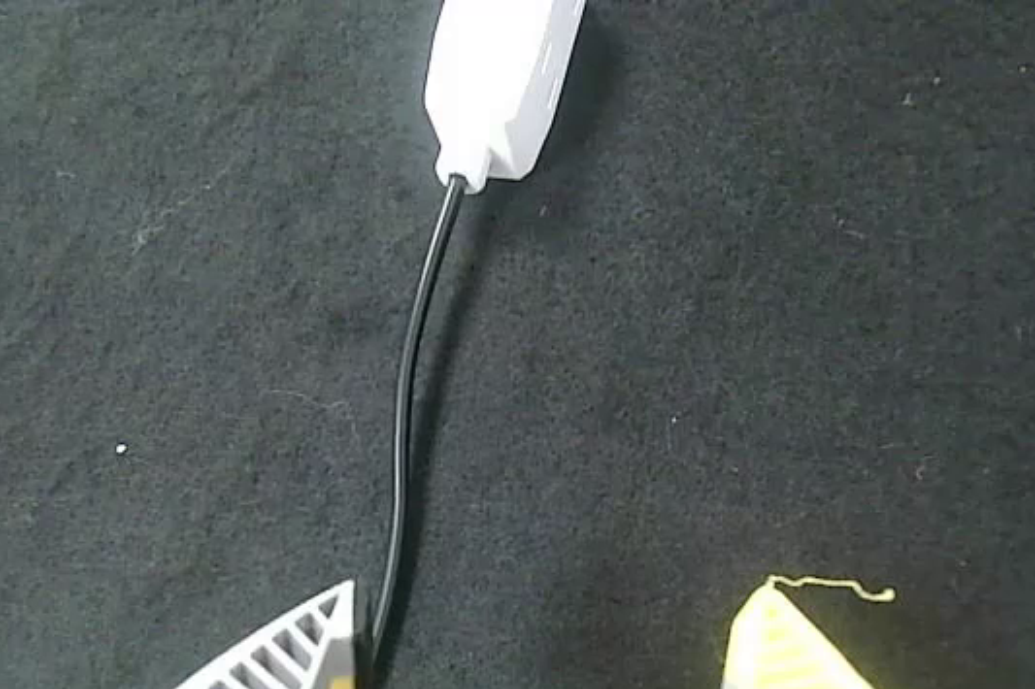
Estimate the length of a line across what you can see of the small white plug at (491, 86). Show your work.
Physical span ≈ 2.9 cm
Opposite edges: (429, 70), (557, 104)
Span in the image = √((557 - 429)² + (104 - 70)²) = 132 px
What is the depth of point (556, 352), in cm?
18.3
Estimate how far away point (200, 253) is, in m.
0.211
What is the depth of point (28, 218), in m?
0.224
